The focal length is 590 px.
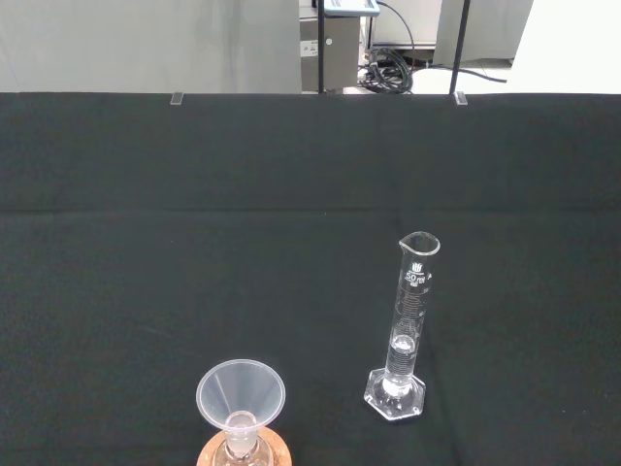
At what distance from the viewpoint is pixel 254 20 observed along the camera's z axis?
177.9cm

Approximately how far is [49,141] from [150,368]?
481mm

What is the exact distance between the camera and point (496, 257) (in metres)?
0.739

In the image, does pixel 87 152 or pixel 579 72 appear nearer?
pixel 87 152

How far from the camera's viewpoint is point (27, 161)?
0.868 m

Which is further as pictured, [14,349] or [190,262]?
[190,262]

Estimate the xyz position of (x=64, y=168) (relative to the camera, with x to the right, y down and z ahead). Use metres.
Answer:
(-0.357, -0.094, 0.858)

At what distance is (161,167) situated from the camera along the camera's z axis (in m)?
0.868

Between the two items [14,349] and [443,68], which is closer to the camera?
[14,349]

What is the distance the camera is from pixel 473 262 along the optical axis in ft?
2.399

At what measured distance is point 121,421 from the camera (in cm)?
55.4

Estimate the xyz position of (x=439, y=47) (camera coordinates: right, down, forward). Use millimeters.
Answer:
(521, -774, 2467)

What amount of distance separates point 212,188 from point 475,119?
1.520ft

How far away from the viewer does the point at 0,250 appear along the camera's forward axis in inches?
28.49

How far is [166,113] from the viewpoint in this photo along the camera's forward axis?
3.241 feet

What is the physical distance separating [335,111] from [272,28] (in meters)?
0.934

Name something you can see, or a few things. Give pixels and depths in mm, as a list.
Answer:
- cylinder [407, 331]: 509 mm
- funnel [241, 396]: 453 mm

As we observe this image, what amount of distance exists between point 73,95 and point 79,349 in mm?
565
